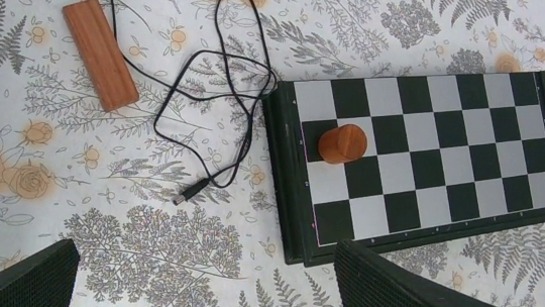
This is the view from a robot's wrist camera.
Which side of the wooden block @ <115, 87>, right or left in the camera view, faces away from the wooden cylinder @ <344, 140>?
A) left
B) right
A) left
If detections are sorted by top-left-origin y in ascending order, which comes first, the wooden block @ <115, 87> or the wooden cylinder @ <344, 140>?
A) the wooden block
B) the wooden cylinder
A) the wooden block
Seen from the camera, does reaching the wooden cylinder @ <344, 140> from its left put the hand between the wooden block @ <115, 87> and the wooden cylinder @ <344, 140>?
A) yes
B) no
A) yes
